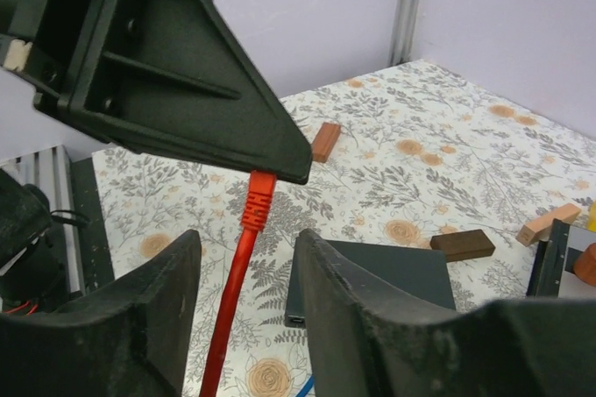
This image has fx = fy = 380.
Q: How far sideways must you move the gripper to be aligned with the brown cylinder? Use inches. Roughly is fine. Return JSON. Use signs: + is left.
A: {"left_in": -12}
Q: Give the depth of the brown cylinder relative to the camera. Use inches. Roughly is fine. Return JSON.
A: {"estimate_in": 13}
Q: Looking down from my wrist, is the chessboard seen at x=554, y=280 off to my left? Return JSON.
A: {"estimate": false}
